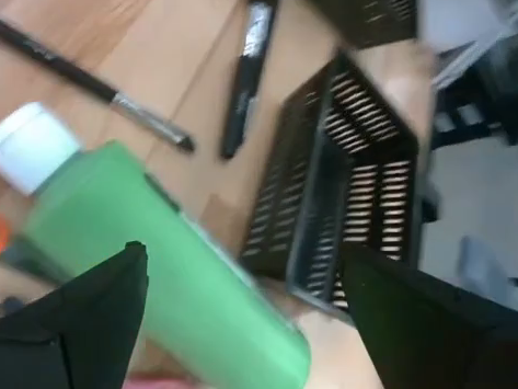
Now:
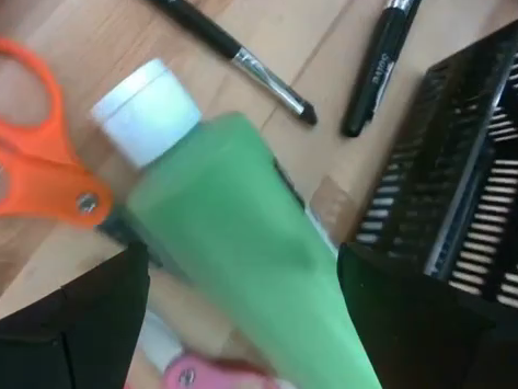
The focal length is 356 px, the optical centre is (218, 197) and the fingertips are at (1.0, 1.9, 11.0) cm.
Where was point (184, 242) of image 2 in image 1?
[76, 249]
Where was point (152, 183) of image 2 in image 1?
[40, 206]
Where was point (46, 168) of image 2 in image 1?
out of view
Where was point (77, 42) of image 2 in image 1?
out of view
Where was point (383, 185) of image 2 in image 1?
[263, 195]
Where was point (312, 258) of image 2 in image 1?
[194, 256]
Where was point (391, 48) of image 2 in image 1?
[249, 87]
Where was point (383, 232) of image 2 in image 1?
[265, 233]
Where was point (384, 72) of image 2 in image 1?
[247, 106]
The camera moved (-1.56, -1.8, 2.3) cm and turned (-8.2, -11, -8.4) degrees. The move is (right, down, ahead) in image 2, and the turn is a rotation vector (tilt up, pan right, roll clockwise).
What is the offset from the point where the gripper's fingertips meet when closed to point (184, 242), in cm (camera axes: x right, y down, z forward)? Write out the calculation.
Match in image 1: (76, 249)
Lens distortion: small
Without the rotation = (76, 249) rotated by (8.2, 11, 8.4) degrees = (149, 181)
Shift in y = 181 - 242 = -61 px
Pixels from centre = 181 - 197 = -16 px
Depth = (focal length * move down - pixels from centre * move ahead) / shift = (356 * (-1.8) - (-16) * 2.3) / (-61) = (-640.8 - (-36.8)) / (-61) = -604 / (-61) = 9.9 cm
Right of the camera = (x - centre x) * depth / focal length = (184 - 218) * 9.9 / 356 = -0.9 cm
Down from the camera = (y - centre y) * depth / focal length = (242 - 197) * 9.9 / 356 = 1.3 cm
From the fingertips = (right, down, depth) - fingertips = (-0.9, 1.3, 9.9) - (1.0, 1.9, 11.0) = (-1.9, -0.6, -1.1) cm
Between the fingers? yes
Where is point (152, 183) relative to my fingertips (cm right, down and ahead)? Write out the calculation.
Match in image 1: (40, 206)
Lens distortion: small
Without the rotation = (40, 206) rotated by (8.2, 11, 8.4) degrees = (121, 136)
Shift in y = 136 - 183 = -47 px
Pixels from centre = 136 - 197 = -61 px
Depth = (focal length * move down - pixels from centre * move ahead) / shift = (356 * (-1.8) - (-61) * 2.3) / (-47) = (-640.8 - (-140.3)) / (-47) = -500.5 / (-47) = 10.6 cm
Right of the camera = (x - centre x) * depth / focal length = (152 - 218) * 10.6 / 356 = -2.0 cm
Down from the camera = (y - centre y) * depth / focal length = (183 - 197) * 10.6 / 356 = -0.4 cm
From the fingertips = (right, down, depth) - fingertips = (-2.0, -0.4, 10.6) - (1.0, 1.9, 11.0) = (-3.0, -2.3, -0.4) cm
Between the fingers? no
